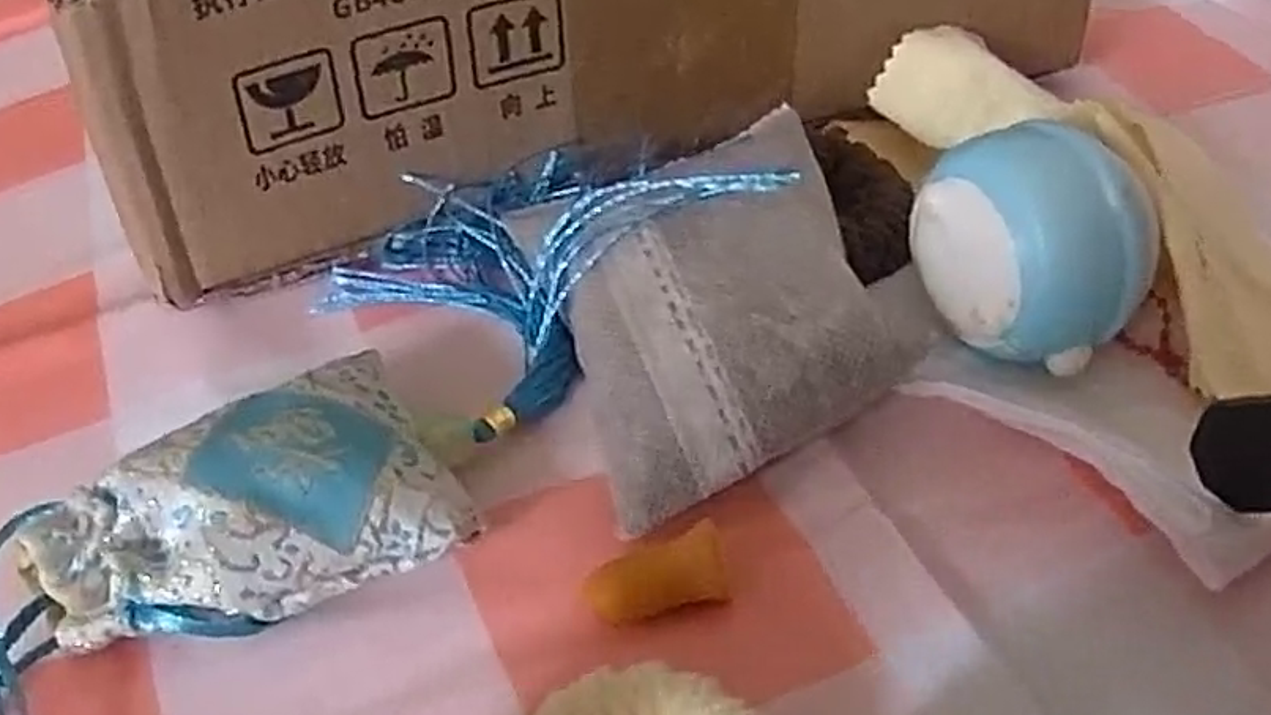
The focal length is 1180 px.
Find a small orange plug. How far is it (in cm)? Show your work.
Pixel: (659, 578)
Opposite edges: (584, 594), (726, 558)
Size in pixels = sqrt((726 - 584)^2 + (594 - 558)^2) = 146 px
Real size ≈ 2.3 cm
Distance from the camera = focal length * real size / size in pixels = 1180 * 2.3 / 146 = 18.6 cm
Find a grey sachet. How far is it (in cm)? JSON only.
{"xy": [738, 378], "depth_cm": 19.6}
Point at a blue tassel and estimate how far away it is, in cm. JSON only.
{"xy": [518, 243], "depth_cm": 23.5}
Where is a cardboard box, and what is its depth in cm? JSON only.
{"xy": [581, 46], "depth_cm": 23.2}
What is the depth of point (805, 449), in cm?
20.9
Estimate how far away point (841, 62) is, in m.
0.26
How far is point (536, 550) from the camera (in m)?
0.20
